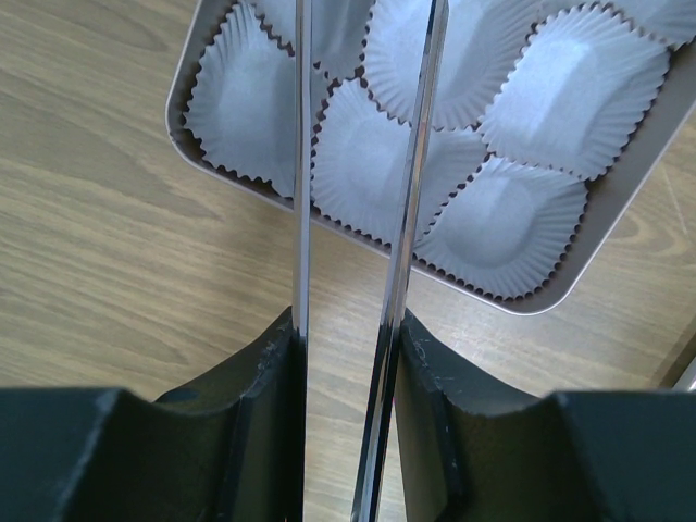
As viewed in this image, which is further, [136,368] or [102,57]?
[136,368]

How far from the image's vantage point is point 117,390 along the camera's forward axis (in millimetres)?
38

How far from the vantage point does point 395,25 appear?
0.594 ft

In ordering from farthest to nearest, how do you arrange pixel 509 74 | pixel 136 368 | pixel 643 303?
pixel 136 368 → pixel 643 303 → pixel 509 74

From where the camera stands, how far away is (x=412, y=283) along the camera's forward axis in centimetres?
24.3

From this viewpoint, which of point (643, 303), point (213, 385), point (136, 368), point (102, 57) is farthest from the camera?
point (136, 368)

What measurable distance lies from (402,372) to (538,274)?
0.396 ft

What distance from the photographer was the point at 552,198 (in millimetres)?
213

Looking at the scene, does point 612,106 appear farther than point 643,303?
No

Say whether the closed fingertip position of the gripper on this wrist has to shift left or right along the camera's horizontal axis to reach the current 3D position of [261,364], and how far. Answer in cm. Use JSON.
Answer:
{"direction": "left", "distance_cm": 1.8}

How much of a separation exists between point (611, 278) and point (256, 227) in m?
0.202

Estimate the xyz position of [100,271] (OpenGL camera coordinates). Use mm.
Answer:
(-147, -4, -246)

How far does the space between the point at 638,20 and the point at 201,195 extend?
221 mm

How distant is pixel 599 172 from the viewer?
19.3 centimetres

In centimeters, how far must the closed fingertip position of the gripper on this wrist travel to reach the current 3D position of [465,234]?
10.6

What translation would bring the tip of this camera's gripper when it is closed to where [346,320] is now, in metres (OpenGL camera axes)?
(-0.001, -0.015, -0.102)

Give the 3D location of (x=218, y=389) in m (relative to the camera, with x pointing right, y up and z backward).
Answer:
(-0.024, -0.023, -0.077)

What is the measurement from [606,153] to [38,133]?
0.940ft

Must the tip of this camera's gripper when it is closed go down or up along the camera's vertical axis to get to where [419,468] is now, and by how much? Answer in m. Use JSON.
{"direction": "down", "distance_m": 0.024}

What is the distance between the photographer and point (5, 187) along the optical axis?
233 millimetres

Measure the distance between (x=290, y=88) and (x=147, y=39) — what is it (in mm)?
76

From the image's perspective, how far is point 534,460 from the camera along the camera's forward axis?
0.130 ft

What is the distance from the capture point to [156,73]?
21.4 centimetres

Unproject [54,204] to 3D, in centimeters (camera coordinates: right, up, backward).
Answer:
(-16.6, 3.3, -23.5)

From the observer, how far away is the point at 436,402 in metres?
0.070

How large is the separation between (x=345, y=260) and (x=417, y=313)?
0.053 metres

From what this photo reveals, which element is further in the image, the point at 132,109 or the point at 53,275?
the point at 53,275
